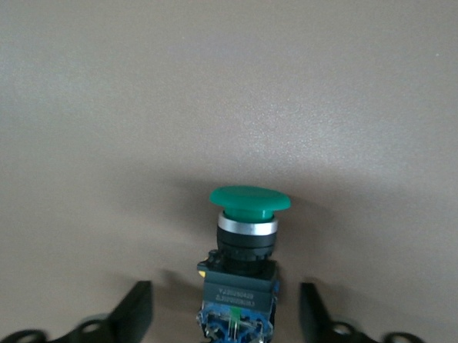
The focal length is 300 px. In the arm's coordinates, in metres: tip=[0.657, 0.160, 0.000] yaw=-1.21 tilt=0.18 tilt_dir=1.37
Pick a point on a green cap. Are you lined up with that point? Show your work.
Green cap: at (249, 204)
Where the gripper would land: (228, 294)
Offset right in the image ≈ 0.016 m
Offset up in the image ≈ 0.052 m
Image right, in the arm's axes = (cos(yaw), sin(yaw)) = (cos(-1.21), sin(-1.21)) = (0.353, -0.936)
Image up, in the arm's axes = (-sin(yaw), cos(yaw)) = (0.936, 0.353)
Move = offset right × image right + offset up × image up = 0.016 × (0.353, -0.936) + 0.052 × (0.936, 0.353) = (0.054, 0.003) m
Target = tip + move = (0.657, 0.160) + (0.054, 0.003) = (0.711, 0.163) m
Length of the move = √(0.054² + 0.003²) = 0.054 m
Lined up (within 0.02 m)? 0.054 ≥ 0.02, so no
